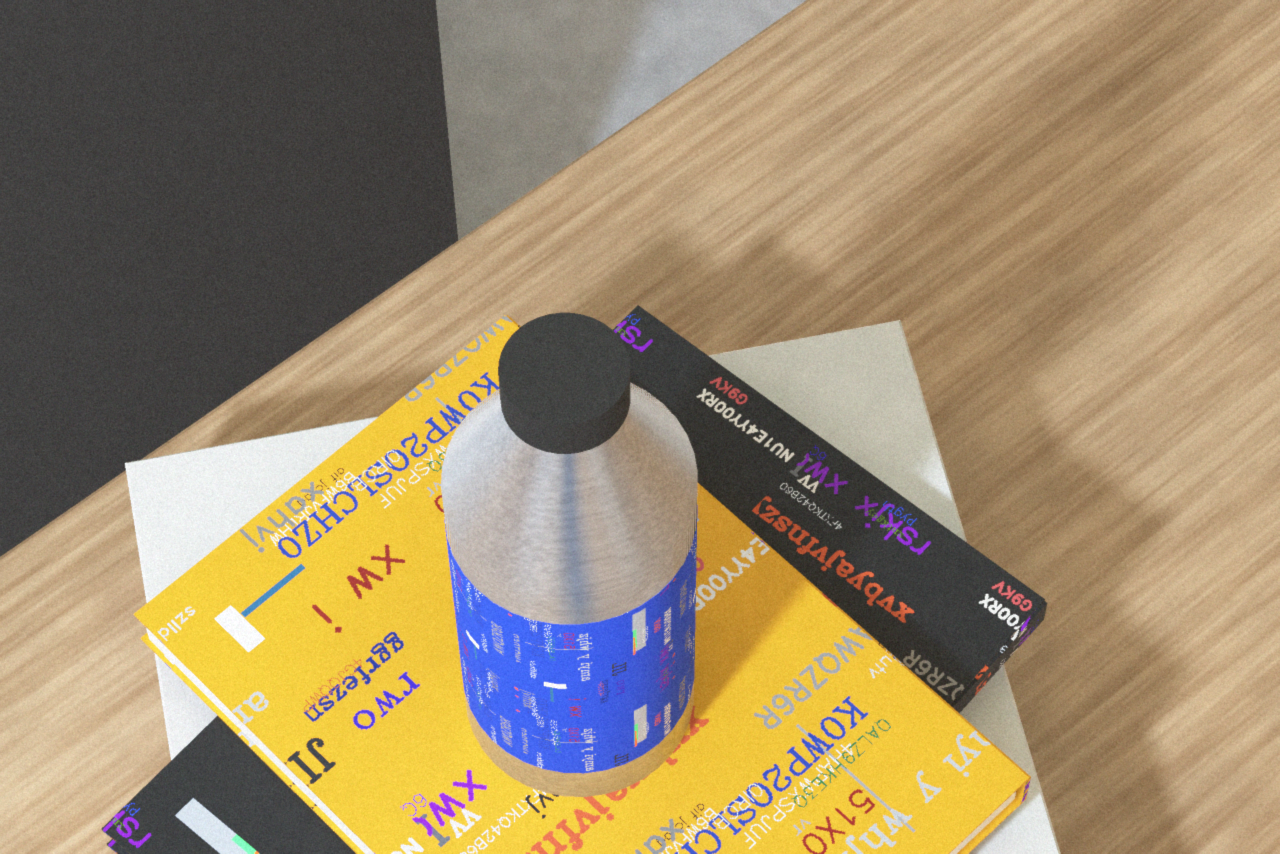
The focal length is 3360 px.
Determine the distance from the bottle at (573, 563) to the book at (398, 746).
13.2 cm
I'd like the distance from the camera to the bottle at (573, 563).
78.5 cm
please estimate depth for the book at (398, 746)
89.6 cm
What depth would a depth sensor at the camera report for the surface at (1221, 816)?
96.8 cm
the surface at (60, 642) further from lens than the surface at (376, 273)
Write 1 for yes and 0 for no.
0
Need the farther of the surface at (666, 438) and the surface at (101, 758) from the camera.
The surface at (101, 758)
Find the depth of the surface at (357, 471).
94.0 cm
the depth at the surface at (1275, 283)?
106.2 cm
